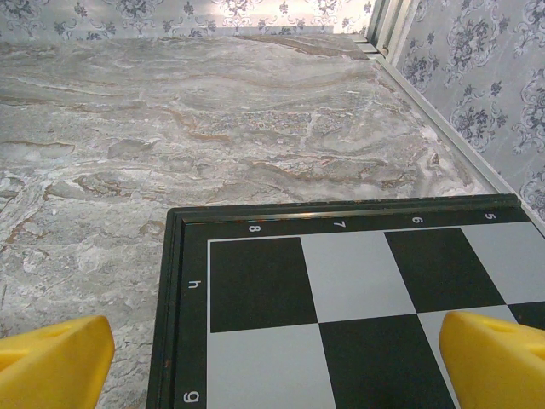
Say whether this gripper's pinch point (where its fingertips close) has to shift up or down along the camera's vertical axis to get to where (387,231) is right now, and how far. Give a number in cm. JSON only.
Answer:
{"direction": "up", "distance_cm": 2.3}

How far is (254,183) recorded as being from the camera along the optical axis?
22.5 cm

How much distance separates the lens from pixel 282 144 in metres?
0.255

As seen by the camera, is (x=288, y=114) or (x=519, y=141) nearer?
(x=288, y=114)

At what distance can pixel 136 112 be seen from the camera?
0.268 meters

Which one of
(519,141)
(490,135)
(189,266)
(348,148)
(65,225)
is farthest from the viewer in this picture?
(490,135)

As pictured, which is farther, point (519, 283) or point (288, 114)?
point (288, 114)

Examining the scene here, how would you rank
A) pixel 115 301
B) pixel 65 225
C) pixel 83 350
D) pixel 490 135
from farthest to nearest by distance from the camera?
1. pixel 490 135
2. pixel 65 225
3. pixel 115 301
4. pixel 83 350

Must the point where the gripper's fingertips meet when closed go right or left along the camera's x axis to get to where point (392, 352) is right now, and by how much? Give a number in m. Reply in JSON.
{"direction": "right", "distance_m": 0.042}

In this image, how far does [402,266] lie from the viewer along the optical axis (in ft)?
0.467

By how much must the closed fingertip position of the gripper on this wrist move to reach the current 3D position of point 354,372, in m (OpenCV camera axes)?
(0.027, 0.022, 0.019)

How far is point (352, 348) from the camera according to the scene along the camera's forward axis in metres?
0.118

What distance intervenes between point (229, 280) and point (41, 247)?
4.74 inches

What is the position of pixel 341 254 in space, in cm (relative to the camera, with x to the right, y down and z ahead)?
(3.0, 2.1, 14.4)

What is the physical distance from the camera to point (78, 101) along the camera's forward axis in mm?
272

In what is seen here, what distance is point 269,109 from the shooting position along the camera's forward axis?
28.5cm

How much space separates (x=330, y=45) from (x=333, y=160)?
20.4 centimetres

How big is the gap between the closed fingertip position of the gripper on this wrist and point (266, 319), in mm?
31

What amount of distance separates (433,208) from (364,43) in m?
0.358

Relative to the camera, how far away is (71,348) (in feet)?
0.251

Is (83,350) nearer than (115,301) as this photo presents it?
Yes

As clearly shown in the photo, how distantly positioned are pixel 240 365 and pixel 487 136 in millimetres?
343

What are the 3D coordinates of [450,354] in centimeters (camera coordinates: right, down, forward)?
(4.8, 4.1, 9.0)

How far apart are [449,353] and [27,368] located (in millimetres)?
100

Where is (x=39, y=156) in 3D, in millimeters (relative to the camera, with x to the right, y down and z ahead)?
(-161, -33, 227)

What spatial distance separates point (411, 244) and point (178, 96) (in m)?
0.230

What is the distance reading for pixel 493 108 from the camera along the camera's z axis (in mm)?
324
